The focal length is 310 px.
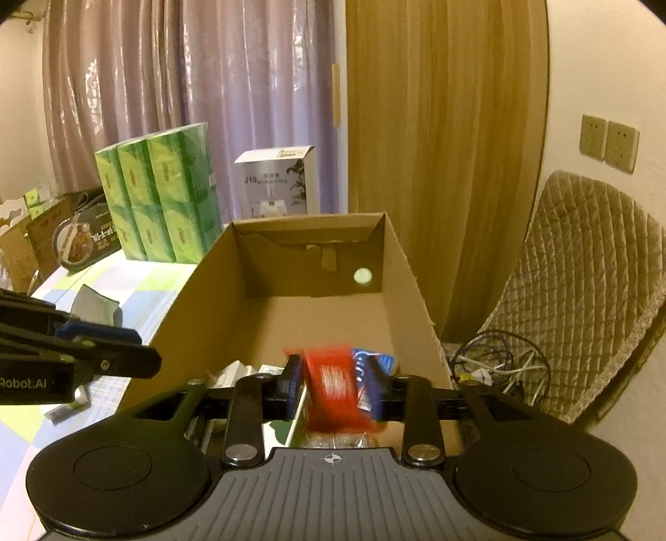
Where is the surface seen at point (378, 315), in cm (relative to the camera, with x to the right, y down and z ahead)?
(6.5, 3.8, 42.9)

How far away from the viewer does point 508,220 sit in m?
0.72

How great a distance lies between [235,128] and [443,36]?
1.14 m

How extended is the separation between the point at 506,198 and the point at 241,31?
134.0 cm

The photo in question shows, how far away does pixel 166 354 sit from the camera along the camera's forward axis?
23.2cm

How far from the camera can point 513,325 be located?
0.68 m

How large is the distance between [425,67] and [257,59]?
100.6 centimetres

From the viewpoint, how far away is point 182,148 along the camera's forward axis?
1.446 ft

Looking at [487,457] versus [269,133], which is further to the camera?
[269,133]

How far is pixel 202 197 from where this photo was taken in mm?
515

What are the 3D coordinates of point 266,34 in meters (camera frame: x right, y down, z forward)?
(-0.299, -1.167, 1.063)

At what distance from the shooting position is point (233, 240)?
0.41 m

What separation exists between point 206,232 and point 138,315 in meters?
0.20

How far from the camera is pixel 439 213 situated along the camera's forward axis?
2.337 feet

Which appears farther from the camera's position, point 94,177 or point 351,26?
point 94,177

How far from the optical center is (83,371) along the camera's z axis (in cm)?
9.6

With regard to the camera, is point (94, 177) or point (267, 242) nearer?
point (267, 242)
